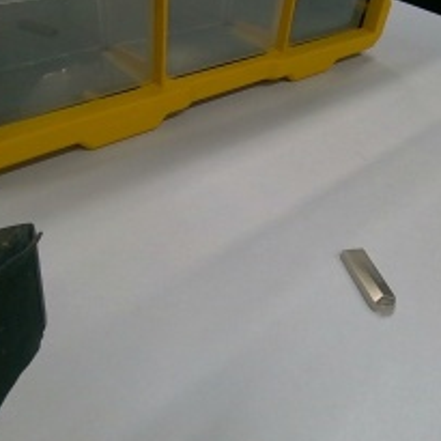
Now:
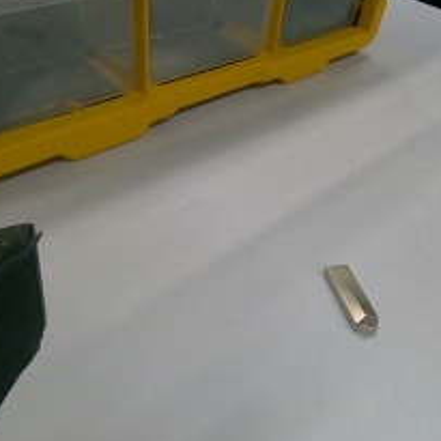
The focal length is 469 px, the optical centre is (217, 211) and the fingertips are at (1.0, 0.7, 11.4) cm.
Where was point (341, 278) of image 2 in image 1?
[357, 261]
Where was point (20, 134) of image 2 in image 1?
[41, 121]
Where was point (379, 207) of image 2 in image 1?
[390, 196]
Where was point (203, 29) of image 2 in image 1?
[214, 27]
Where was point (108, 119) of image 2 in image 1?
[125, 109]
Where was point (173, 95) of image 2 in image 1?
[187, 88]
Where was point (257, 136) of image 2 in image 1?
[268, 130]
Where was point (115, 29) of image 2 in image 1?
[130, 24]
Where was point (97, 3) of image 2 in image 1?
out of view
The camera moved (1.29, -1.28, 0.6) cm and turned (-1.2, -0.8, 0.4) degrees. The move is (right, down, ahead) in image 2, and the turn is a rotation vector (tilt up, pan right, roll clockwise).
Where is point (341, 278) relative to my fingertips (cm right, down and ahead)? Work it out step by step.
Match in image 1: (357, 261)
Lens distortion: small
Without the rotation = (357, 261) rotated by (1.2, 0.8, -0.4) degrees = (364, 250)
Disparity in y = 250 − 278 = -28 px
Pixels from centre = 250 − 211 = 39 px
Depth = (focal length × move down − pixels from centre × move ahead) / disparity = (469 × (-1.28) − 39 × 0.6) / (-28) = (-600.32 − 23.4) / (-28) = -623.72 / (-28) = 22.3 cm
Right of the camera = (x − centre x) × depth / focal length = (341 − 217) × 22.3 / 469 = 5.9 cm
Down from the camera = (y − centre y) × depth / focal length = (278 − 211) × 22.3 / 469 = 3.2 cm
Offset = (right, down, depth) − fingertips = (5.9, 3.2, 22.3) − (1.0, 0.7, 11.4) = (4.9, 2.5, 10.9) cm
Between the fingers? no
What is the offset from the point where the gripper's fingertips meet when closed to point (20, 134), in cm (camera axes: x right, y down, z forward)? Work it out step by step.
Match in image 1: (41, 121)
Lens distortion: small
Without the rotation = (41, 121) rotated by (1.2, 0.8, -0.4) degrees = (47, 112)
Disparity in x = 47 − 20 = 27 px
Pixels from centre = 47 − 217 = -170 px
Depth = (focal length × move right − pixels from centre × move ahead) / disparity = (469 × 1.29 − (-170) × 0.6) / 27 = (605.01 − (-102)) / 27 = 707.01 / 27 = 26.2 cm
Right of the camera = (x − centre x) × depth / focal length = (20 − 217) × 26.2 / 469 = -11.0 cm
Down from the camera = (y − centre y) × depth / focal length = (134 − 211) × 26.2 / 469 = -4.3 cm
Offset = (right, down, depth) − fingertips = (-11.0, -4.3, 26.2) − (1.0, 0.7, 11.4) = (-12.0, -5.0, 14.8) cm
Between the fingers? no
